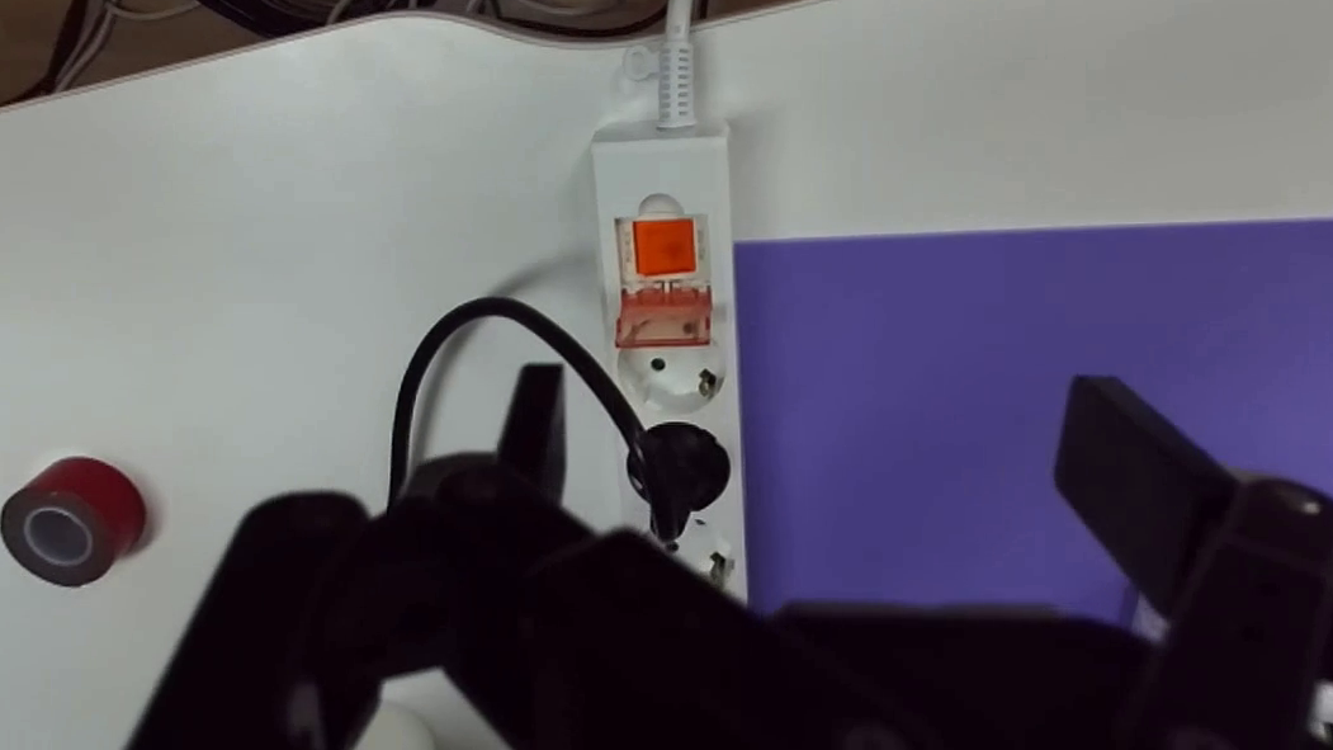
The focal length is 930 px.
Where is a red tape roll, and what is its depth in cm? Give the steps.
Pixel: (72, 519)
Endpoints: (22, 565), (123, 476)
Apparent size = √((123 - 22)² + (565 - 476)²) = 135 px
Physical size ≈ 5.7 cm
Depth = focal length · physical size / apparent size = 930 · 5.7 / 135 = 39.3 cm
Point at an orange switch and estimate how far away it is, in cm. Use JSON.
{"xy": [665, 237], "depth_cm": 32.8}
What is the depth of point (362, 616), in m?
0.107
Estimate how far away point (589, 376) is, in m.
0.284
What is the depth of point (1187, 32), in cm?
33.0
